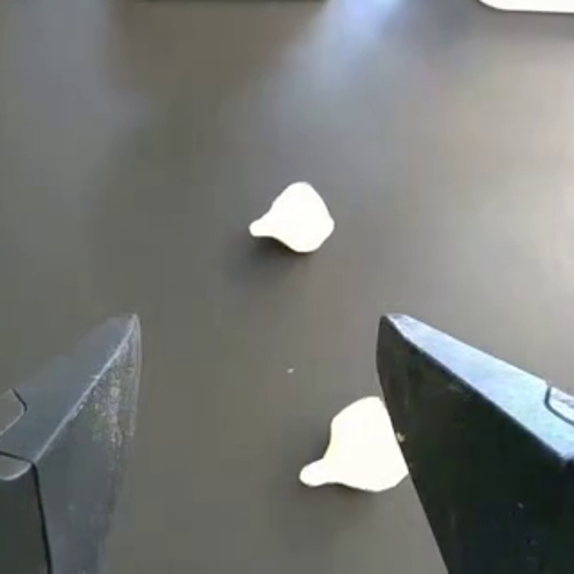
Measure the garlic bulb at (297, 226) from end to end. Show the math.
Real size ≈ 3.2 cm
Opposite edges: (274, 203), (318, 247)
Apparent size = √((318 - 274)² + (247 - 203)²) = 62 px
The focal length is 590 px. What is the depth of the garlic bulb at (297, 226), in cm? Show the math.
Depth = focal length · real size / apparent size = 590 · 3.2 / 62 = 30.5 cm
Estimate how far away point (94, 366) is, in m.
0.085
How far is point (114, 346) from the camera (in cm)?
9.2
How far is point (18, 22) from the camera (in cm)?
40.7
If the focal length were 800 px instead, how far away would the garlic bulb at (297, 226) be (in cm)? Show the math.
Depth = focal length · real size / apparent size = 800 · 3.2 / 62 = 41.3 cm
